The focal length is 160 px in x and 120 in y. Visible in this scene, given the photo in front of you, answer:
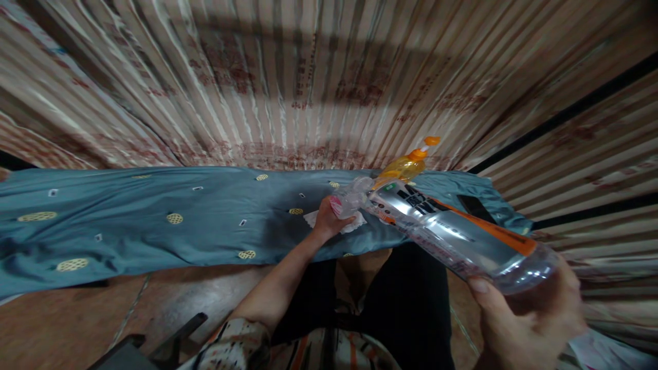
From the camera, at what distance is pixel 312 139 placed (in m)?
1.029

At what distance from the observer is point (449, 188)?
628 millimetres

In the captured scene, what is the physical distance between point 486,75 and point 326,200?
109.4 cm

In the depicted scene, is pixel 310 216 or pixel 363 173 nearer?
pixel 310 216

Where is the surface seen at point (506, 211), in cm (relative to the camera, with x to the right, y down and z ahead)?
(63.8, 10.4, 57.6)

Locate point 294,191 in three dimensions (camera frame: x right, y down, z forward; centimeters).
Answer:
(-9.4, 1.1, 52.8)

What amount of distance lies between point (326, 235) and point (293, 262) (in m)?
0.092

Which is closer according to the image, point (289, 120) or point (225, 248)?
point (225, 248)

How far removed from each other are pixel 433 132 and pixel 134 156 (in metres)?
1.773

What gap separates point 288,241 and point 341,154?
0.851 metres

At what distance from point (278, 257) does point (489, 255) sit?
0.364 meters

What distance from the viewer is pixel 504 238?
15.7cm

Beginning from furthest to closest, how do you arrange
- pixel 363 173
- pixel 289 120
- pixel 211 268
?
pixel 289 120 > pixel 211 268 > pixel 363 173

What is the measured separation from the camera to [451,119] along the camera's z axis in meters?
0.927

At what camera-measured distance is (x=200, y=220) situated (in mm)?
417

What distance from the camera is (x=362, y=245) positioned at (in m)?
0.419

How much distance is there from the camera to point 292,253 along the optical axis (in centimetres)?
31.5

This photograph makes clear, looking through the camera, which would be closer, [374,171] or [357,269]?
[374,171]

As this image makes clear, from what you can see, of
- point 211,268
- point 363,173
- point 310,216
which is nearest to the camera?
point 310,216

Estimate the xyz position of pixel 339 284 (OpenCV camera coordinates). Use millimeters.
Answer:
(67, 538, 701)

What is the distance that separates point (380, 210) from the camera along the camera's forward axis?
234 mm

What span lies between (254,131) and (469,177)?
42.60 inches

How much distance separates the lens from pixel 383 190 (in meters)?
0.229
